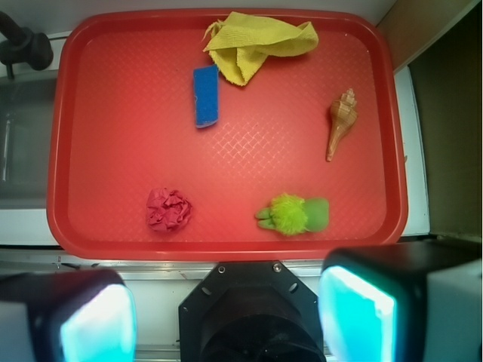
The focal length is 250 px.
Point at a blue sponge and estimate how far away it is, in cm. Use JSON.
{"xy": [205, 95], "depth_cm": 27.8}
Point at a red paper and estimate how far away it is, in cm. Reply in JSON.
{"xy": [167, 210], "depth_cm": 24.5}
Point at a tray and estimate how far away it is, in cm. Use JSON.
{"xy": [64, 151], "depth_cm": 27.7}
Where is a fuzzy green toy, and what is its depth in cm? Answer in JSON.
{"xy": [293, 215], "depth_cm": 25.2}
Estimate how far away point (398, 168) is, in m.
0.286
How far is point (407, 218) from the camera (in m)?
0.281
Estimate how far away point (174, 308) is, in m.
0.271
